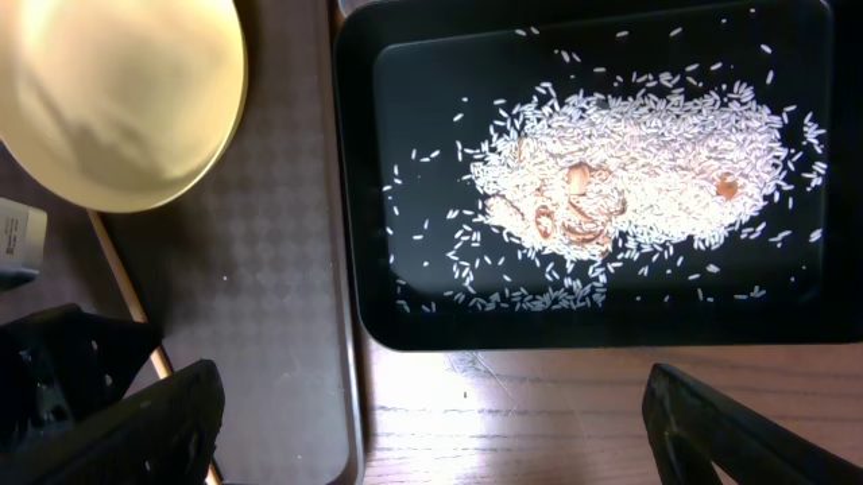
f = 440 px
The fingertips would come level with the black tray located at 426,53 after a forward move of 21 cm.
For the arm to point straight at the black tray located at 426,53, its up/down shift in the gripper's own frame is 6 cm up.
